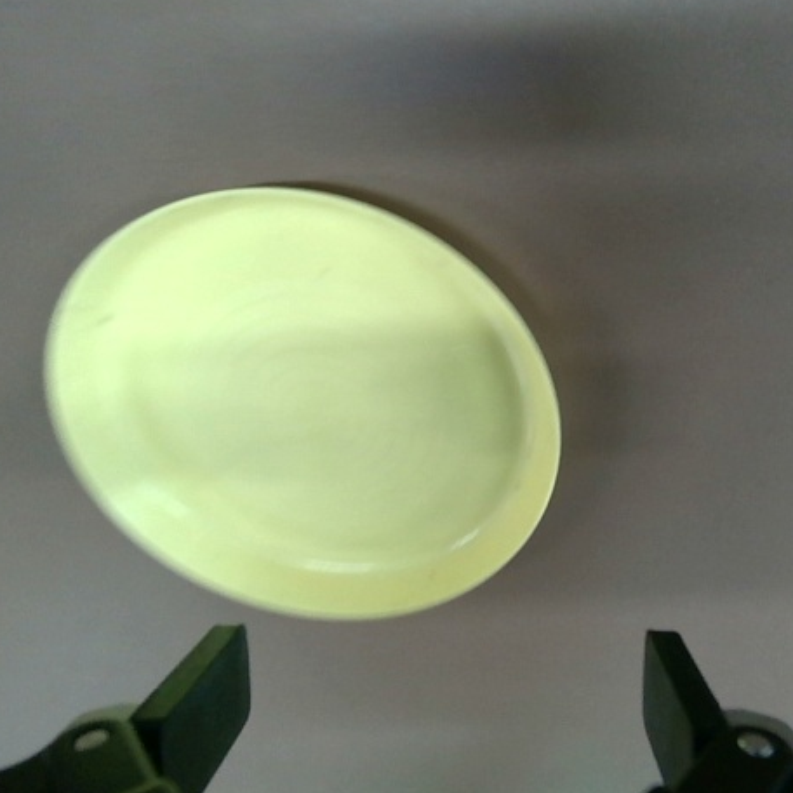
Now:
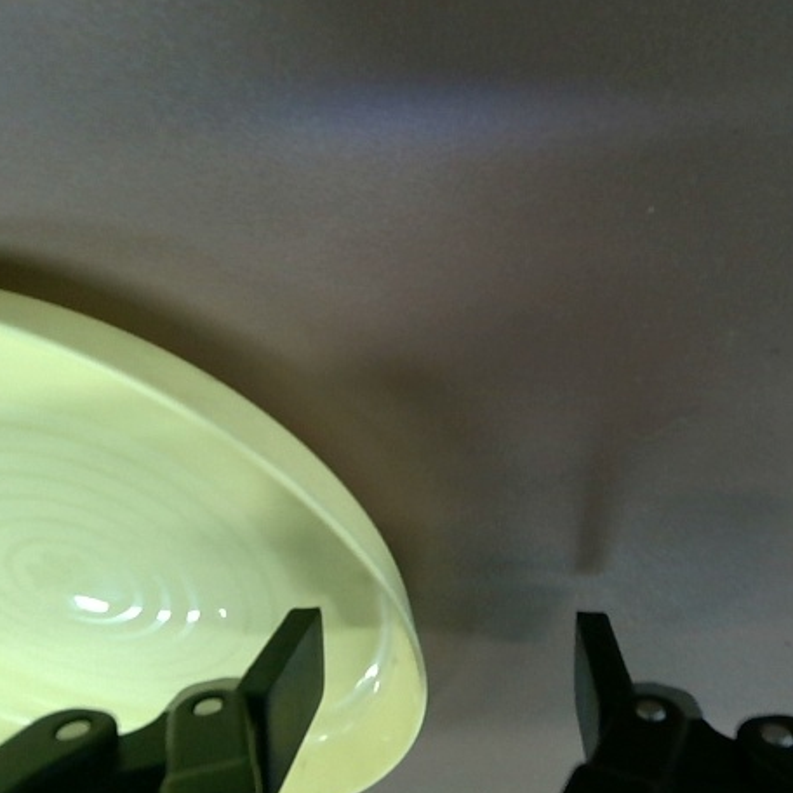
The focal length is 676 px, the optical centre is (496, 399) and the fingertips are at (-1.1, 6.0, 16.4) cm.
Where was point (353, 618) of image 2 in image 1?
[499, 443]
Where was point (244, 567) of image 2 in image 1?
[431, 390]
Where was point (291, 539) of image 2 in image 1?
[471, 358]
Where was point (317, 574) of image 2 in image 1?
[482, 397]
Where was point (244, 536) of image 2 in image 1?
[436, 360]
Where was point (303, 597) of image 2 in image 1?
[467, 419]
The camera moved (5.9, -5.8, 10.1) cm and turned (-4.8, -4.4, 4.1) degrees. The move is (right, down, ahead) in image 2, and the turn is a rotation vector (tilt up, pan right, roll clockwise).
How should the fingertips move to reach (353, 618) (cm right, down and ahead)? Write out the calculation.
In image 1: (499, 443)
Lens distortion: small
Corrected for the turn = (499, 443) rotated by (4.8, 4.4, -4.1) degrees = (552, 384)
Shift in y = 384 - 618 = -234 px
Pixels from centre = 384 - 399 = -15 px
Depth = (focal length × move down - pixels from centre × move ahead) / shift = (676 × (-5.8) - (-15) × 10.1) / (-234) = (-3920.8 - (-151.5)) / (-234) = -3769.3 / (-234) = 16.1 cm
Right of the camera = (x - centre x) × depth / focal length = (353 - 496) × 16.1 / 676 = -3.4 cm
Down from the camera = (y - centre y) × depth / focal length = (618 - 399) × 16.1 / 676 = 5.2 cm
From the fingertips = (right, down, depth) - fingertips = (-3.4, 5.2, 16.1) - (-1.1, 6.0, 16.4) = (-2.3, -0.8, -0.3) cm
Between the fingers? maybe
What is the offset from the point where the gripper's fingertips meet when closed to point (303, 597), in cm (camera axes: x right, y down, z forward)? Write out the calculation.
In image 1: (467, 419)
Lens distortion: small
Corrected for the turn = (467, 419) rotated by (4.8, 4.4, -4.1) degrees = (518, 363)
Shift in y = 363 - 597 = -234 px
Pixels from centre = 363 - 399 = -36 px
Depth = (focal length × move down - pixels from centre × move ahead) / shift = (676 × (-5.8) - (-36) × 10.1) / (-234) = (-3920.8 - (-363.6)) / (-234) = -3557.2 / (-234) = 15.2 cm
Right of the camera = (x - centre x) × depth / focal length = (303 - 496) × 15.2 / 676 = -4.3 cm
Down from the camera = (y - centre y) × depth / focal length = (597 - 399) × 15.2 / 676 = 4.5 cm
From the fingertips = (right, down, depth) - fingertips = (-4.3, 4.5, 15.2) - (-1.1, 6.0, 16.4) = (-3.2, -1.5, -1.2) cm
Between the fingers? maybe
